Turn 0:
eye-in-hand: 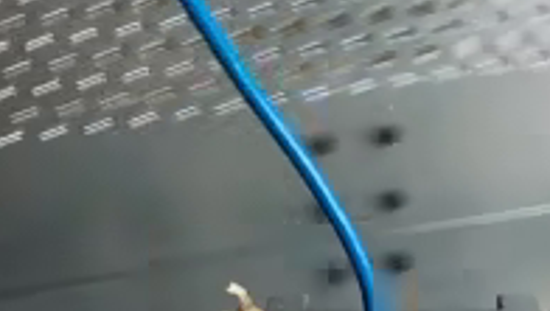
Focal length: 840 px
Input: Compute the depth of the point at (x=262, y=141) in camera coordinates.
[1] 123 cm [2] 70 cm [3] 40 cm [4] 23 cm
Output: [3]
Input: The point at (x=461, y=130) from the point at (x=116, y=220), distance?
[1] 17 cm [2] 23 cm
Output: [1]
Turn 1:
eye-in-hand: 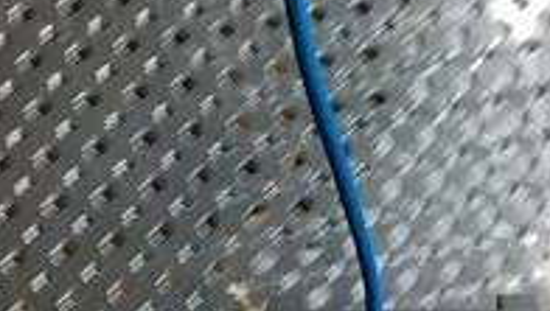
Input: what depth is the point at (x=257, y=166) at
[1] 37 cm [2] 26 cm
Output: [1]
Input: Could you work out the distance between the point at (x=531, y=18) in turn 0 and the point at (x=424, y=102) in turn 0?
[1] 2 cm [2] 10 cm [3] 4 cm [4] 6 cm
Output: [4]
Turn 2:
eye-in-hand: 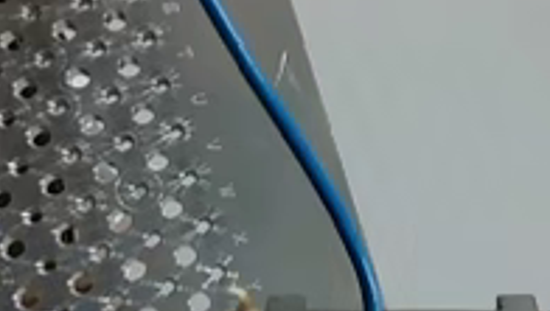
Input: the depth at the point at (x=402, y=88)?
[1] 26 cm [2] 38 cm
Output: [2]
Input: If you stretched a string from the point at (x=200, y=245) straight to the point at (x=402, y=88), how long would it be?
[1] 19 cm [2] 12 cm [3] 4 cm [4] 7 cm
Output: [2]
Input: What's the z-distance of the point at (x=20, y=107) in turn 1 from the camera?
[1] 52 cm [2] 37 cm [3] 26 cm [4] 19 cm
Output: [2]
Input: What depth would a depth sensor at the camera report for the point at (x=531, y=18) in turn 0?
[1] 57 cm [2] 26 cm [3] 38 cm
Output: [3]
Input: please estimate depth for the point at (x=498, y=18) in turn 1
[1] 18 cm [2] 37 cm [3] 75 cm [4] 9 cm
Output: [2]
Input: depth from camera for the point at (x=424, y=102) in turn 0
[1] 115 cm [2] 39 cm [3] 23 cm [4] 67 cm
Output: [2]
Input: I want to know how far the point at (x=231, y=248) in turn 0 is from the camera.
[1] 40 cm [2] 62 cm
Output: [1]
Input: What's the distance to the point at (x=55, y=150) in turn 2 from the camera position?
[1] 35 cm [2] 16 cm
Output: [1]
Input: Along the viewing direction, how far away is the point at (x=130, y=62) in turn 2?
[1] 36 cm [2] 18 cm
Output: [1]
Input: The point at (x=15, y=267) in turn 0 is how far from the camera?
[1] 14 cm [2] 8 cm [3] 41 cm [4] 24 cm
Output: [3]
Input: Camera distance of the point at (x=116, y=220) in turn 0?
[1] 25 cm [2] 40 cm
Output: [2]
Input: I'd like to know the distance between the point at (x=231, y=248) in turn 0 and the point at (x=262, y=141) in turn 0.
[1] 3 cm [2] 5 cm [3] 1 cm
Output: [2]
